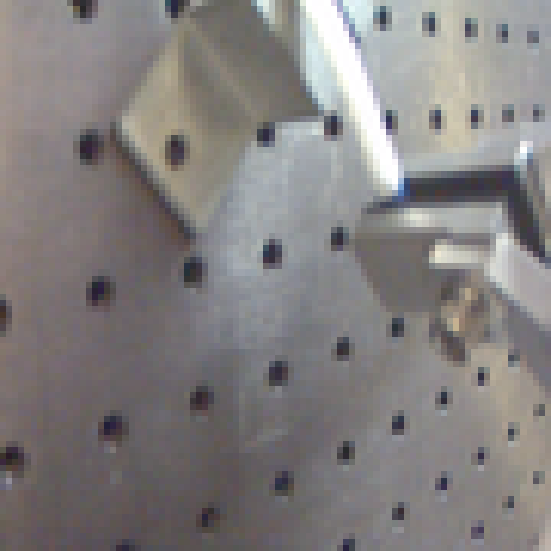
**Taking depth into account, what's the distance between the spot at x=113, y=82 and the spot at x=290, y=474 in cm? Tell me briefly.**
Approximately 9.5cm.

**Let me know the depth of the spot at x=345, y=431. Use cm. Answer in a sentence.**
The depth is 19.4cm.

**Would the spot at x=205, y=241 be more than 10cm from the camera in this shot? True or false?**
True

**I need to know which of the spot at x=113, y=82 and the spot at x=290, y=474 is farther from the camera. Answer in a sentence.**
The spot at x=290, y=474 is the more distant one.

